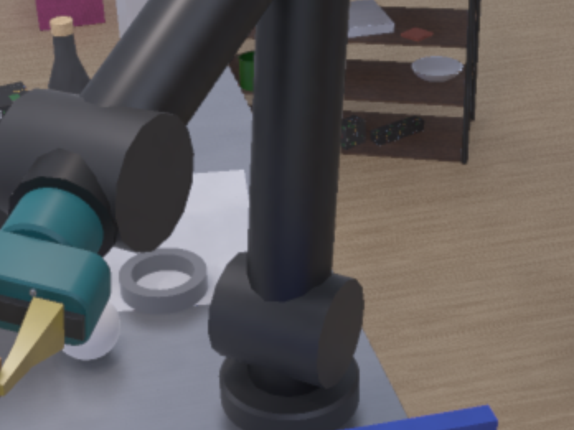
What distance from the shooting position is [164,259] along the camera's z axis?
1.386m

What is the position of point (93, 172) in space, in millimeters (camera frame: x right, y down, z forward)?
(-140, -31, 815)

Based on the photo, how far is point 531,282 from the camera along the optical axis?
9.184 feet

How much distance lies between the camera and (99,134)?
82.4 cm

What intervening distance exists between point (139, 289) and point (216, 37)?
50.4cm

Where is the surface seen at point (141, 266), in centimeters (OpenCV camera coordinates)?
(-17.8, 6.2, 137.4)

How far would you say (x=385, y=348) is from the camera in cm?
259.0

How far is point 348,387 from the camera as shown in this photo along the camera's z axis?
44.93 inches

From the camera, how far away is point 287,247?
1.059 meters

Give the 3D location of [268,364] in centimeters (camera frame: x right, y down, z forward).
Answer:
(-1.9, 14.5, 110.5)

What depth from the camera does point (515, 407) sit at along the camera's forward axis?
2.409 meters

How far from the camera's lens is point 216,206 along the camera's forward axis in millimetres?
1525

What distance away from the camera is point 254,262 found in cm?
108.4
